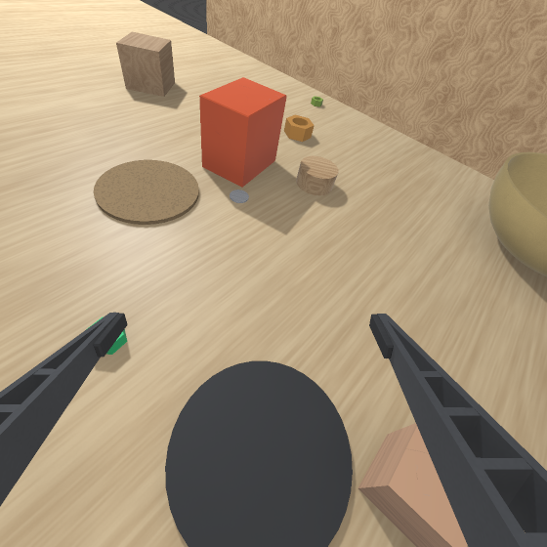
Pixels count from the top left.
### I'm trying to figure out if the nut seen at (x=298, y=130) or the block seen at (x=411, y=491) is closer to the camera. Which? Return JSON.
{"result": "block"}

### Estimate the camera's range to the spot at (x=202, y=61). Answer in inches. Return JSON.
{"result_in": 19.5}

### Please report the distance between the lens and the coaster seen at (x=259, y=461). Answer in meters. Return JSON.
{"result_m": 0.154}

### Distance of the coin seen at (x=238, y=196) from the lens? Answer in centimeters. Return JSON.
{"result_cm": 28.8}

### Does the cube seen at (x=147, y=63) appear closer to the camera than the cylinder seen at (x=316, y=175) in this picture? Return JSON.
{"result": false}

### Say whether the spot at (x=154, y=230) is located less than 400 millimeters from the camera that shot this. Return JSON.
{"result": true}

